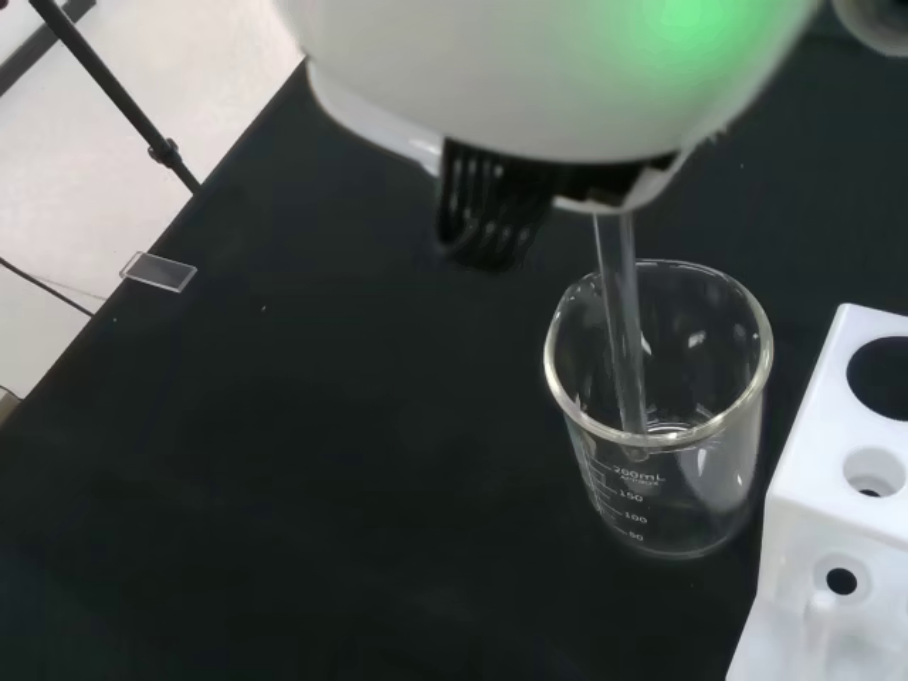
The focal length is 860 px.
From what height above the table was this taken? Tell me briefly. The camera is 31.6 cm above the table.
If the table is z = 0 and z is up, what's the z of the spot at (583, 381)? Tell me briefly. Measured up from the table, the spot at (583, 381) is at 6.4 cm.
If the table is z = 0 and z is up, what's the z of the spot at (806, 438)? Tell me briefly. The spot at (806, 438) is 8.7 cm above the table.
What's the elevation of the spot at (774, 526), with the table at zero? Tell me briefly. Relative to the table, the height of the spot at (774, 526) is 6.8 cm.
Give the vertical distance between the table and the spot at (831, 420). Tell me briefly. Relative to the table, the height of the spot at (831, 420) is 8.7 cm.
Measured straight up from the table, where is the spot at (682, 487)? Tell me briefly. The spot at (682, 487) is 5.9 cm above the table.
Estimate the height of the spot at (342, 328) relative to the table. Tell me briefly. Relative to the table, the height of the spot at (342, 328) is 0.0 cm.
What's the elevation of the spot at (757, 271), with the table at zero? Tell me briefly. Measured up from the table, the spot at (757, 271) is at 0.0 cm.
